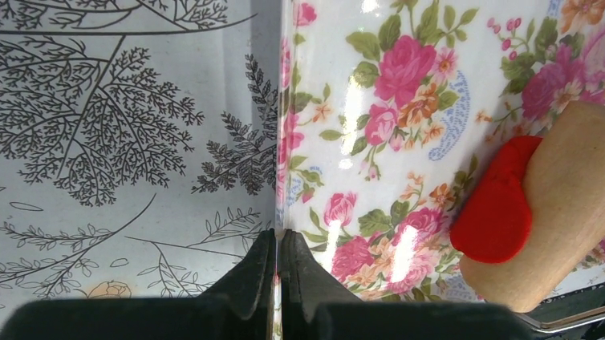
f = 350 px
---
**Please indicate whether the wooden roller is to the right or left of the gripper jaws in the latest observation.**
right

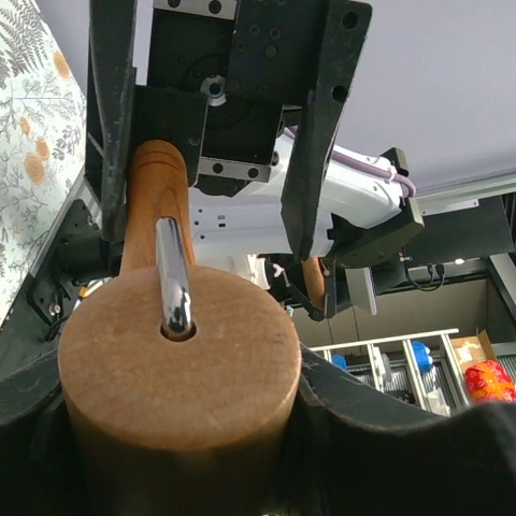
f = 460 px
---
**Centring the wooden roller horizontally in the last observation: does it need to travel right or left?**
right

